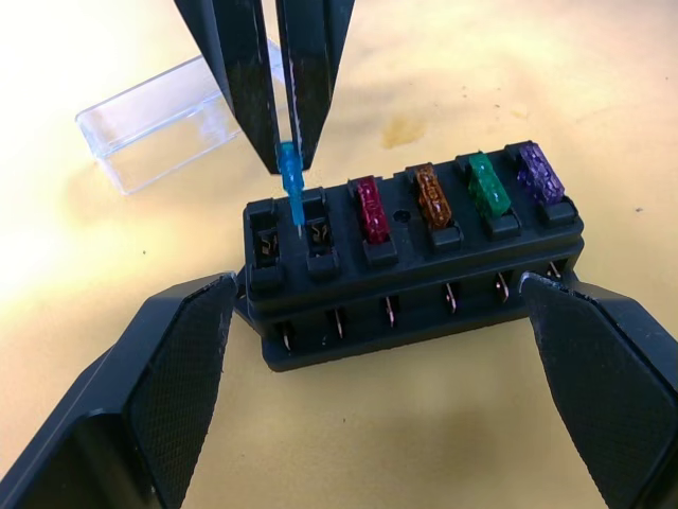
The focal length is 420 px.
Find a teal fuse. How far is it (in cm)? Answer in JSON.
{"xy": [290, 175], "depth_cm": 11.7}
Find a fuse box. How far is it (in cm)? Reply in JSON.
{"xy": [412, 261], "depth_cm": 11.7}
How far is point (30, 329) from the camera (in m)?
0.145
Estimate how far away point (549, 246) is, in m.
0.119
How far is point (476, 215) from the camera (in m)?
0.124
